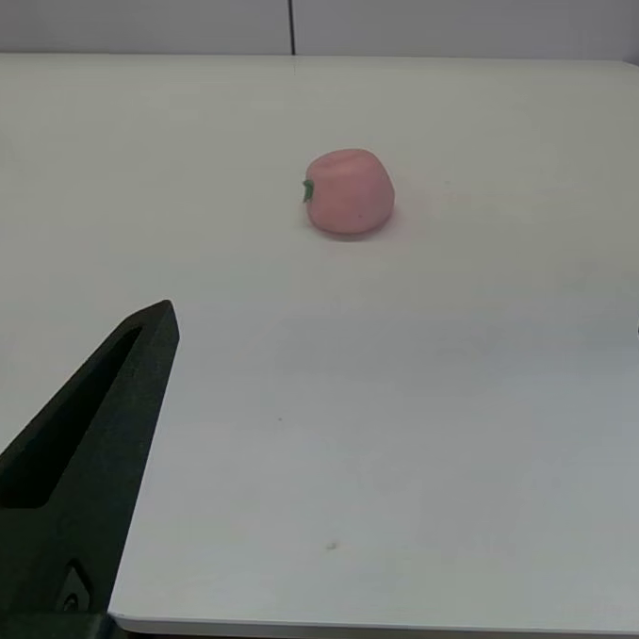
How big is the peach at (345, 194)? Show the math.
Real size ≈ 6.1 cm
Edges: (304, 194), (394, 194)
Size in pixels = 394 − 304 = 90 px
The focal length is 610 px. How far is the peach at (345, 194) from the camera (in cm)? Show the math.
Distance = focal length × real size ÷ size in pixels = 610 × 6.1 ÷ 90 = 41.3 cm
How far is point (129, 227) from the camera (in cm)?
42.4
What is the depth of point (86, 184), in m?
0.464
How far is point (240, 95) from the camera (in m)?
0.576
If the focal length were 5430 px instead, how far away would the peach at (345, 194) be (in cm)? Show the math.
Distance = focal length × real size ÷ size in pixels = 5430 × 6.1 ÷ 90 = 368.0 cm
